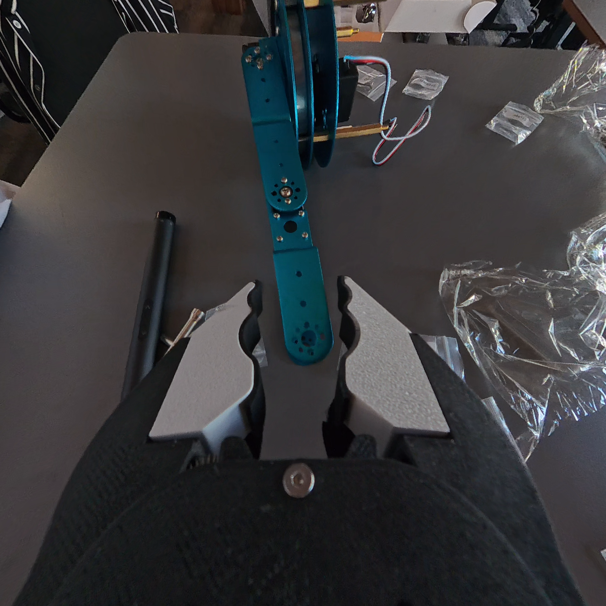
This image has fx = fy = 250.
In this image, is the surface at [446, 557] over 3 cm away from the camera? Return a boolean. True
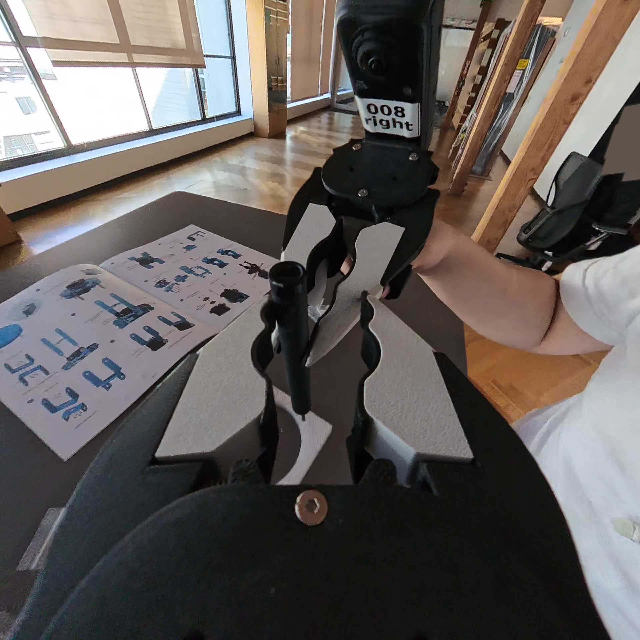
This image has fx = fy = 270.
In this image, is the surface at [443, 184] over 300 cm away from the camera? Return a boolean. True
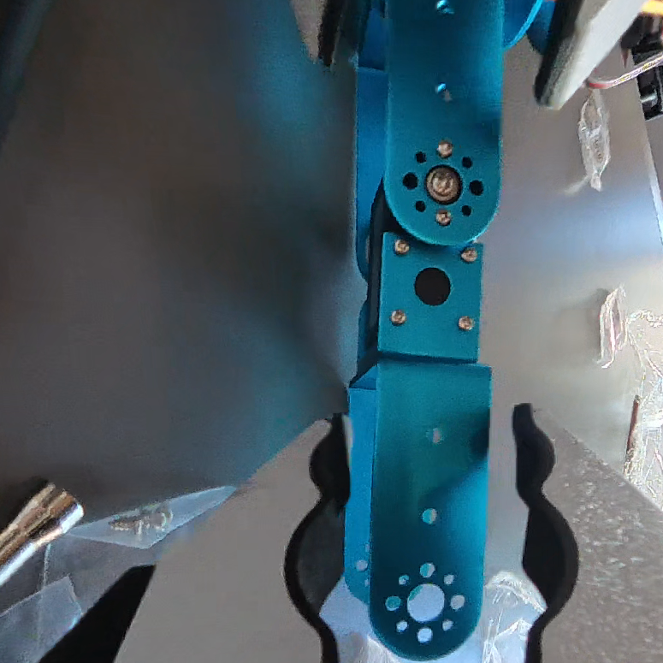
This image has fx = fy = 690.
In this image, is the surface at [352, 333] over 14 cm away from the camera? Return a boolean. True
